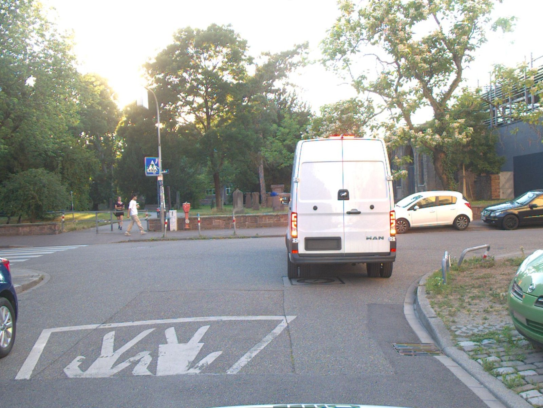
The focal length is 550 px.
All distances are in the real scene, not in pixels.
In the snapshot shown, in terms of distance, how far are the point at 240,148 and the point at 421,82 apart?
19.7 metres

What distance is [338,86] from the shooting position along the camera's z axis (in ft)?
82.1

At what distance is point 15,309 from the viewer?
19.9 feet

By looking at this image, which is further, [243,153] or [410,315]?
[243,153]

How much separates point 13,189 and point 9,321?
79.8 ft

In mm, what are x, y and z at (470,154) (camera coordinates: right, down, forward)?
(12985, -3038, 35356)

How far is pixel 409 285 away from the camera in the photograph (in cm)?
965

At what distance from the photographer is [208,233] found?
24.3 meters

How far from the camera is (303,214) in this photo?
32.0ft

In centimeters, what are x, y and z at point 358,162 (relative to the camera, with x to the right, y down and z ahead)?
(156, -70, 972)

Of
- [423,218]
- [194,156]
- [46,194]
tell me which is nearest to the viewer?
[423,218]

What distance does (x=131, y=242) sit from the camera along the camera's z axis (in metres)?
22.0

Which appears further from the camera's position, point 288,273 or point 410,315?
point 288,273

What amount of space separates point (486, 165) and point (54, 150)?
27.0m

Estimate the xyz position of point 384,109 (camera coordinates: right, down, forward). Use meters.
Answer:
(5.18, -4.12, 24.94)

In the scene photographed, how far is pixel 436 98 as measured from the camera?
94.3ft

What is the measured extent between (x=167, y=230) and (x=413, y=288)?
1841 cm

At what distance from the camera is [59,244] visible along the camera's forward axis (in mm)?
23372

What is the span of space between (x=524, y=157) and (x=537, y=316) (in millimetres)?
35014

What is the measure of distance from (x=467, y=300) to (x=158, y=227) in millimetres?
20448

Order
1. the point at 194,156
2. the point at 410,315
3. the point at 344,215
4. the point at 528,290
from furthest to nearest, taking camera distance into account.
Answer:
the point at 194,156 → the point at 344,215 → the point at 410,315 → the point at 528,290

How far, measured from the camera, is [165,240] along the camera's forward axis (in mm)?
22633

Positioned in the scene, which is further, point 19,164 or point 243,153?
point 243,153
